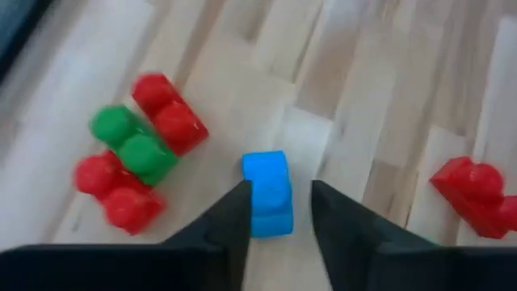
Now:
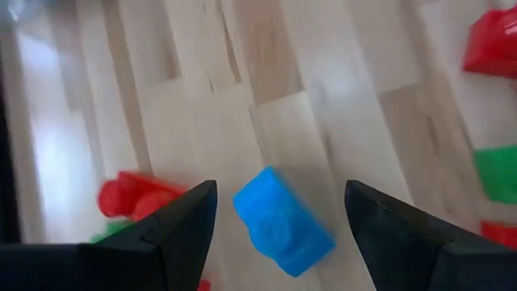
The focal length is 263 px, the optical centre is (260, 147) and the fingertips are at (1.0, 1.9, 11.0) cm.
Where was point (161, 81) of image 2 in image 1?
[238, 36]
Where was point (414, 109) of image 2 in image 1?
[390, 182]
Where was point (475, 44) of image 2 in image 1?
[446, 171]
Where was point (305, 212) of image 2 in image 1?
[291, 197]
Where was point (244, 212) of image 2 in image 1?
[250, 170]
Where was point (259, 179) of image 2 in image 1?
[271, 155]
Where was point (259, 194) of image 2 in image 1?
[267, 165]
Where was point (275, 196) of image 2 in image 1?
[277, 173]
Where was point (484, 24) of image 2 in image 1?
[458, 162]
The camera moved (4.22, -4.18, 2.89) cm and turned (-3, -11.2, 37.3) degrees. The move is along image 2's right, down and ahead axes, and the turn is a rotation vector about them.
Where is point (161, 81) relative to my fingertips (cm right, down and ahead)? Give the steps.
Same point in image 1: (238, 36)
Lens distortion: small
Corrected for the turn = (238, 36) rotated by (3, 11.2, -37.3) degrees = (219, 43)
Shift in x = 219 - 161 = 58 px
Pixels from centre = 219 - 260 = -41 px
Depth = (focal length × move right - pixels from centre × move ahead) / shift = (263 × 4.22 - (-41) × 2.89) / 58 = (1109.86 - (-118.49)) / 58 = 1228.35 / 58 = 21.2 cm
Right of the camera = (x - centre x) × depth / focal length = (161 - 260) × 21.2 / 263 = -8.0 cm
Down from the camera = (y - centre y) × depth / focal length = (81 - 147) × 21.2 / 263 = -5.3 cm
Offset = (right, down, depth) - fingertips = (-8.0, -5.3, 21.2) - (1.0, 1.9, 11.0) = (-9.0, -7.2, 10.2) cm
Would the fingertips close on that exact spot? no
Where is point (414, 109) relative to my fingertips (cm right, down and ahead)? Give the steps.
Same point in image 1: (390, 182)
Lens distortion: small
Corrected for the turn = (390, 182) rotated by (3, 11.2, -37.3) degrees = (448, 58)
Shift in y = 58 - 109 = -51 px
Pixels from centre = 58 - 147 = -89 px
Depth = (focal length × move down - pixels from centre × move ahead) / shift = (263 × (-4.18) - (-89) × 2.89) / (-51) = (-1099.34 - (-257.21)) / (-51) = -842.13 / (-51) = 16.5 cm
Right of the camera = (x - centre x) × depth / focal length = (414 - 260) × 16.5 / 263 = 9.7 cm
Down from the camera = (y - centre y) × depth / focal length = (109 - 147) × 16.5 / 263 = -2.4 cm
Offset = (right, down, depth) - fingertips = (9.7, -2.4, 16.5) - (1.0, 1.9, 11.0) = (8.7, -4.3, 5.5) cm
Would the fingertips close on that exact spot? no
